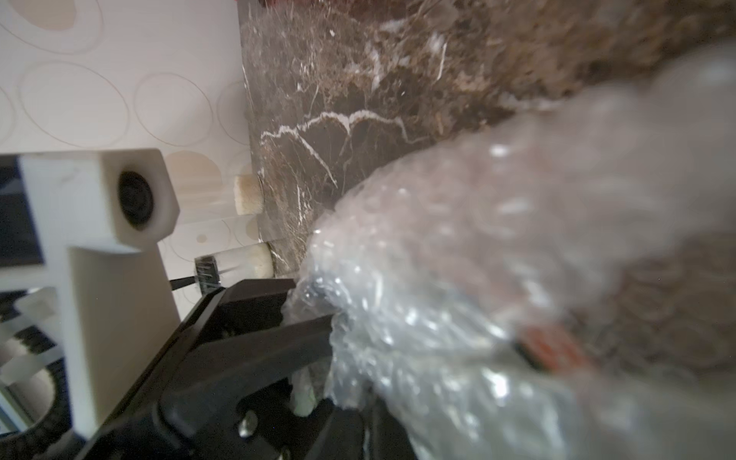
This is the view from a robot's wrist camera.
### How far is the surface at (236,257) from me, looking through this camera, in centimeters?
42.8 centimeters

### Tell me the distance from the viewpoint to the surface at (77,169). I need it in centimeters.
7.2 centimeters

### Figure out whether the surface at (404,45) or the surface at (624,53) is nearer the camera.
the surface at (624,53)

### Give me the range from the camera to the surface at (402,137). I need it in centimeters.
13.6 centimeters

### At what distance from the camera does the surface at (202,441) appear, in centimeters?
8.1 centimeters

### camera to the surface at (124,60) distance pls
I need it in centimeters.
36.6 centimeters

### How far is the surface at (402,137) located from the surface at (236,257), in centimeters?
38.5 centimeters

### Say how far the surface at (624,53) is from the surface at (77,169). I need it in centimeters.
15.0 centimeters

